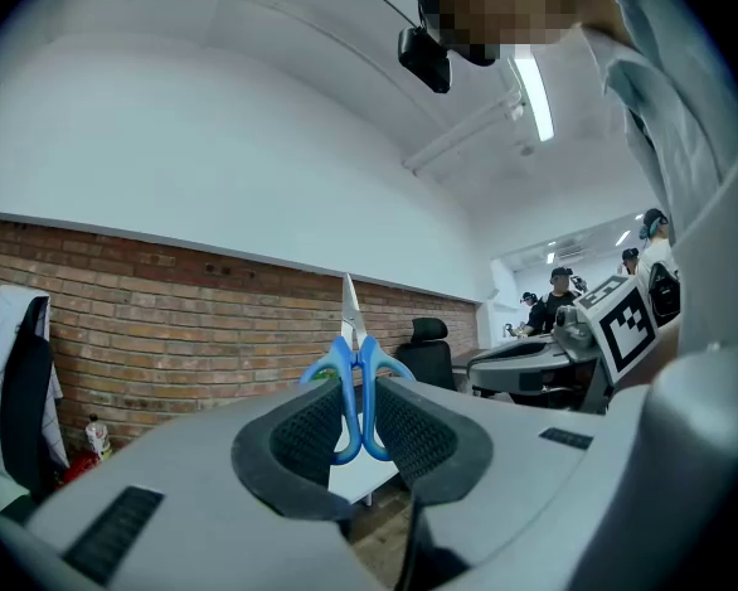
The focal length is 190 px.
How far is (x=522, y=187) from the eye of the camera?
2.48 metres

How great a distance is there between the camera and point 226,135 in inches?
25.57

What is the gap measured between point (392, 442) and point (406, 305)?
5.146ft

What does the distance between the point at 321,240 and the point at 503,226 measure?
321.1 cm

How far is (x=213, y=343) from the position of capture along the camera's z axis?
0.67m

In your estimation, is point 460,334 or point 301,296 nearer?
point 301,296

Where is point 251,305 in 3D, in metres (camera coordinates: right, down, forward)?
(-0.560, 0.053, 0.814)

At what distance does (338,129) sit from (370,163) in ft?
1.35

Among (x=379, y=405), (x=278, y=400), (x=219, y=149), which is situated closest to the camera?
(x=278, y=400)

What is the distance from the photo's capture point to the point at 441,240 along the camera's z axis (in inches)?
81.95

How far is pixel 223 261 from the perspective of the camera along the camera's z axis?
75.0 cm

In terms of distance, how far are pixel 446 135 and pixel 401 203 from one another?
917 millimetres

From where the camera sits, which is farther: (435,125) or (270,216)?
(435,125)

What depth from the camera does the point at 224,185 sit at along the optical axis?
653mm

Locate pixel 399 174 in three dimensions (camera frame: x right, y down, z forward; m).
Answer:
(0.336, -1.263, 1.771)

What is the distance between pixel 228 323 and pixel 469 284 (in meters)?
2.67

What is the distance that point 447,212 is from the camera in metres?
2.48

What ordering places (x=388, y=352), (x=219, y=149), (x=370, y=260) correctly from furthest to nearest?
(x=388, y=352), (x=370, y=260), (x=219, y=149)

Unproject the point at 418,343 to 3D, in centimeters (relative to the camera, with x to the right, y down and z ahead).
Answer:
(40.6, 39.1, 151.4)

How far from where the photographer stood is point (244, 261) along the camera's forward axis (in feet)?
2.69

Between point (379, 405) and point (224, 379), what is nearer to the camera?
point (379, 405)

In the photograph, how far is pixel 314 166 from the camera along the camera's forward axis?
1.03 metres

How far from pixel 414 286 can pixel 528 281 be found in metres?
5.29
